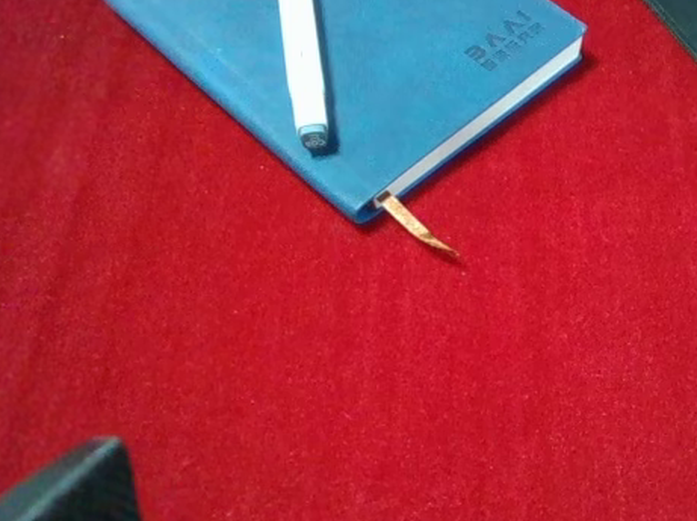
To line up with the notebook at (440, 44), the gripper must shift left.
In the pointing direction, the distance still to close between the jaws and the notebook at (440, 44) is 13.9 inches.
